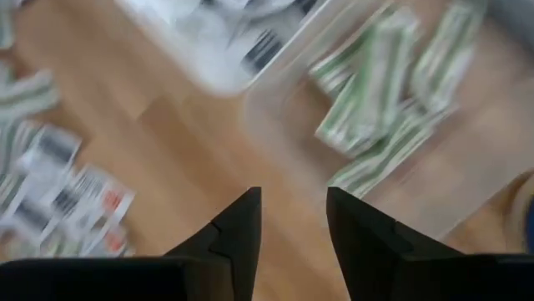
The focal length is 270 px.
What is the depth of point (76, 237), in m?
0.27
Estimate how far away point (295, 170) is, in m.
0.24
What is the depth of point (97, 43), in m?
0.25
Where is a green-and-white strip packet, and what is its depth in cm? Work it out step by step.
Position in the image: (442, 65)
Endpoints: (430, 44), (468, 62)
Span in pixels = sqrt((468 - 430)**2 + (62 - 44)**2) = 42 px
Physical span ~ 3.1 cm
Distance = focal length * physical span / span in pixels = 270 * 3.1 / 42 = 19.9 cm
